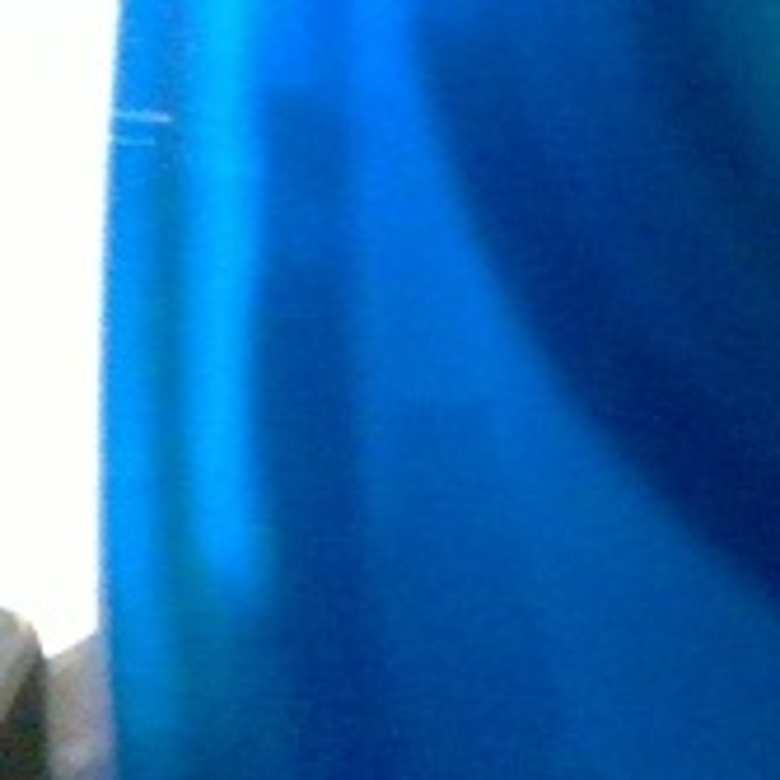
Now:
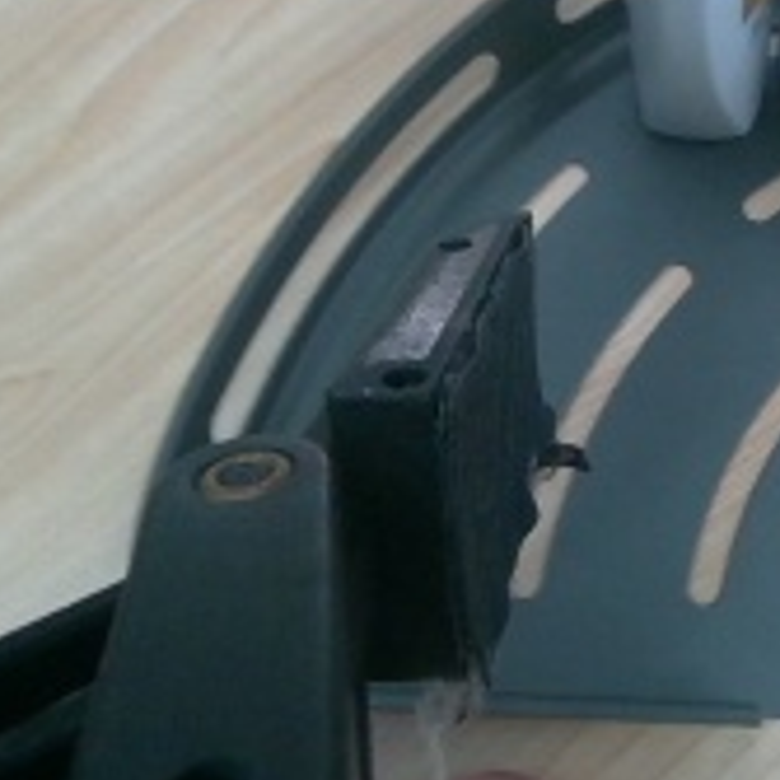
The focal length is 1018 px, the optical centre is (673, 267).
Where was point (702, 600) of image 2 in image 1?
out of view
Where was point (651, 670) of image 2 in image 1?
out of view
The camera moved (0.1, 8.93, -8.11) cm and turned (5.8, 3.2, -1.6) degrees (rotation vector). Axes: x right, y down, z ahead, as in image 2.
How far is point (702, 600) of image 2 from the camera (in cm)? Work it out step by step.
Match in image 1: out of view, so can't triangulate
Depth: about 22.3 cm
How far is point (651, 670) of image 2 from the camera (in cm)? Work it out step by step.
Match in image 1: out of view, so can't triangulate
Depth: about 21.8 cm
